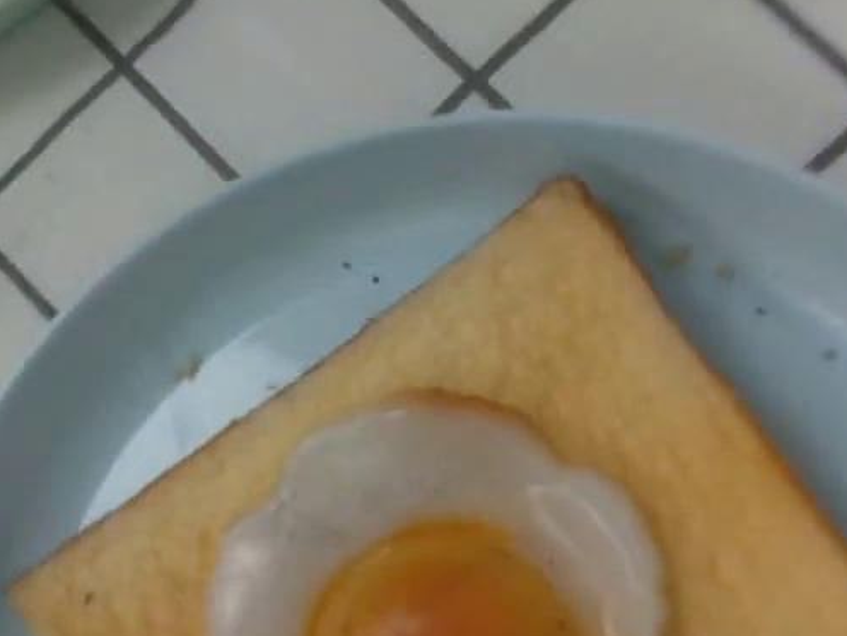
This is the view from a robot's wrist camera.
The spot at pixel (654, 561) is 1.7cm above the tabletop.
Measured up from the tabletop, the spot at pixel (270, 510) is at 1.9cm.
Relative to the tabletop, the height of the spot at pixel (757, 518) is 1.5cm.
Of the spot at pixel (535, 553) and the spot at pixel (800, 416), the spot at pixel (535, 553) is higher.
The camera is 24.8cm above the tabletop.
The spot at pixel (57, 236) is 0.0cm above the tabletop.
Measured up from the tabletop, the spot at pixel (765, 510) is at 1.5cm.
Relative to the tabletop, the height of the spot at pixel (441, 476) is 2.2cm.
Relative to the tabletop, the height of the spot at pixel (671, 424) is 1.6cm.
